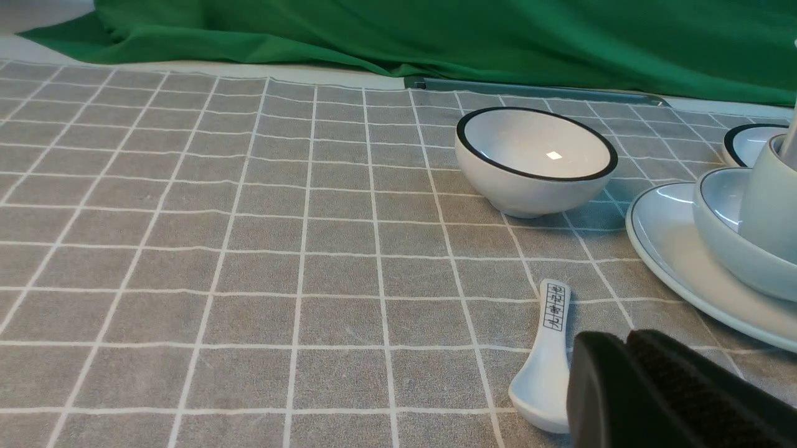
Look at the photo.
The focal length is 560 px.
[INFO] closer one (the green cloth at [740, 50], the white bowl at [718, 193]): The white bowl
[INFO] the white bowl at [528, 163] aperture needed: 10.6 centimetres
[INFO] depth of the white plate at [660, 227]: 39.8 centimetres
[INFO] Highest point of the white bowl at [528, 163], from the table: 5.2 centimetres
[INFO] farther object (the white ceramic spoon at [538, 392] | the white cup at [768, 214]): The white cup
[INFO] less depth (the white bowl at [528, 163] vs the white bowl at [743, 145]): The white bowl at [528, 163]
